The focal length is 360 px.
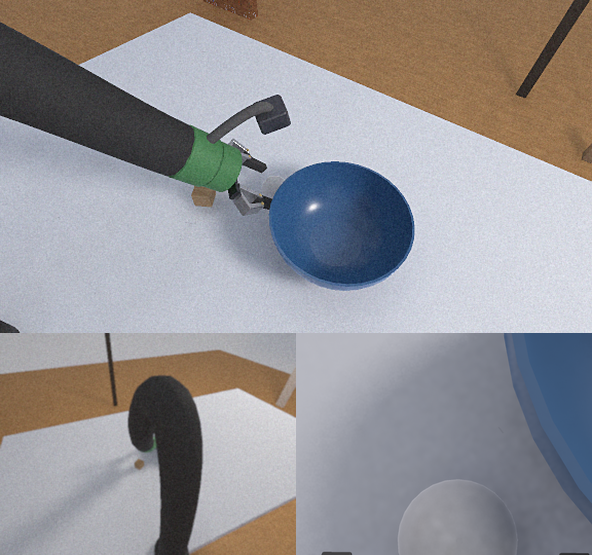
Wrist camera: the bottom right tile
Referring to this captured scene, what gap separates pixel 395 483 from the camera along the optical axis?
158 millimetres

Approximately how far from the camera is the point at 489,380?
0.168 m

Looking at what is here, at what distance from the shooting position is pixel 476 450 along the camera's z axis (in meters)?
0.161

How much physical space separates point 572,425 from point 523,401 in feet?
0.199

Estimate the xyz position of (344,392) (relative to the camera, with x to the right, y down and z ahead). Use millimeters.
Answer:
(-46, -23, 167)

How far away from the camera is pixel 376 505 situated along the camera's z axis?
0.156 m

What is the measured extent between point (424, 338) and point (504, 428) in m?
0.057

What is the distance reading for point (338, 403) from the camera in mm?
166

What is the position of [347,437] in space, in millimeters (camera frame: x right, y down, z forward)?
(-43, -3, 163)

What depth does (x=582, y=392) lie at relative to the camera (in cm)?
15.8

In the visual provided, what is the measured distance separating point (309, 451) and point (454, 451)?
64 millimetres

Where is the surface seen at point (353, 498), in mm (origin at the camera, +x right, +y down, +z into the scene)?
(-38, 23, 157)

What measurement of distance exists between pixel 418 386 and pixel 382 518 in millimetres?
61

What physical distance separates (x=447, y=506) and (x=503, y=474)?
0.162 ft

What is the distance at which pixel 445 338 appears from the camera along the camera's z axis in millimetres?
173

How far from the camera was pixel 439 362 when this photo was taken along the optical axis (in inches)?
6.70

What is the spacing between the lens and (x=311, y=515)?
0.155 m

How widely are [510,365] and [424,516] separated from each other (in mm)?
54
